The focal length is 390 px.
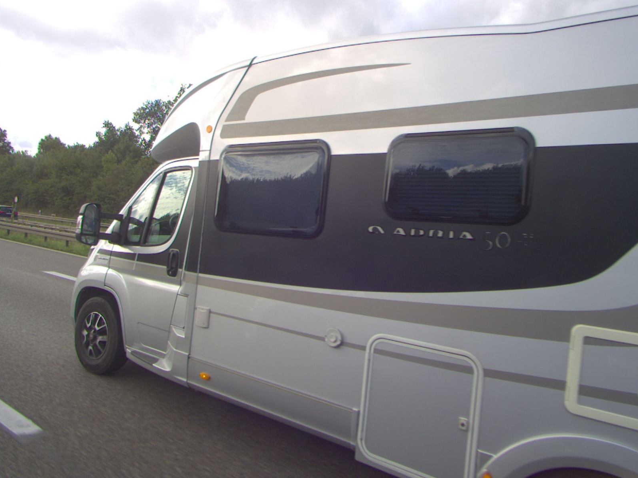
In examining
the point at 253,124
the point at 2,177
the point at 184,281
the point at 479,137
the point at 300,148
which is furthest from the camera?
the point at 2,177

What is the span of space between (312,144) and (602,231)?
162 centimetres

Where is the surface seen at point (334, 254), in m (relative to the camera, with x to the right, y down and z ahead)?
(0.09, 0.09, 2.43)

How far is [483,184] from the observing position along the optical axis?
199cm

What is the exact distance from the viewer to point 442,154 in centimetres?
215

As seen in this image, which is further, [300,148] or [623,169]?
[300,148]

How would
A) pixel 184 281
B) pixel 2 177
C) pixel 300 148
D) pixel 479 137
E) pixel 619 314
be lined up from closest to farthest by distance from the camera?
pixel 619 314 < pixel 479 137 < pixel 300 148 < pixel 184 281 < pixel 2 177

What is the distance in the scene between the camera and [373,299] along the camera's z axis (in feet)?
7.65

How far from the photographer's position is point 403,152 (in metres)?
2.30

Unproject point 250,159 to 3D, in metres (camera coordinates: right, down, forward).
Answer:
(-0.53, -0.59, 3.06)

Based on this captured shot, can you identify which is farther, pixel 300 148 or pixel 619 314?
pixel 300 148

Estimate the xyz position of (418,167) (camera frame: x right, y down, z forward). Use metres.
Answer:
(0.57, -0.39, 2.28)

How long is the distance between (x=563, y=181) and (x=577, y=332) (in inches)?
27.1

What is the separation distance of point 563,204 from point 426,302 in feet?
2.59

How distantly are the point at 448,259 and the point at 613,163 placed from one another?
0.84 meters

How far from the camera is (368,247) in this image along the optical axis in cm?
231

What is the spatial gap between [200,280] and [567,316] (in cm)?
253

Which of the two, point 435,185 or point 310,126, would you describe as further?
point 310,126

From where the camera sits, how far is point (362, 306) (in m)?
2.27

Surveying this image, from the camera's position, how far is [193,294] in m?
3.18

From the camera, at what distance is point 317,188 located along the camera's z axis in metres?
2.55

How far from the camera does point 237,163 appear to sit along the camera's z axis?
3.10m

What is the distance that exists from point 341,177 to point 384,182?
334mm
